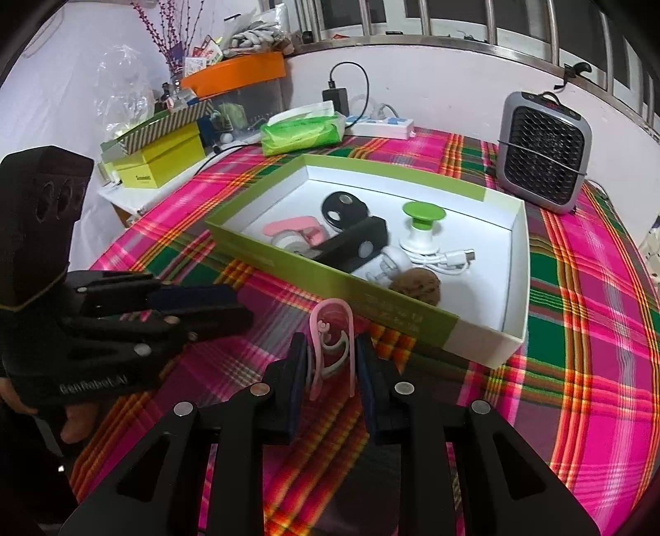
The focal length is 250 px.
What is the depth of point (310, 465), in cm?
10.0
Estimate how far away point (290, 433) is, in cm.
6.7
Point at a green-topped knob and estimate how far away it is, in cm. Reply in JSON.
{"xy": [423, 212], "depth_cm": 17.2}
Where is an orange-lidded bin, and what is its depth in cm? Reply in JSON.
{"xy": [241, 71], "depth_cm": 40.1}
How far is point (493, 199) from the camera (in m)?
0.183
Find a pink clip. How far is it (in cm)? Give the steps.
Position in the image: (308, 226)
Edges: (271, 222), (327, 234)
Span in the image = √((327 - 271)² + (234 - 222)²) = 57 px
Real span ≈ 4.5 cm
Depth = focal length · real span / span in the image = 250 · 4.5 / 57 = 19.7 cm
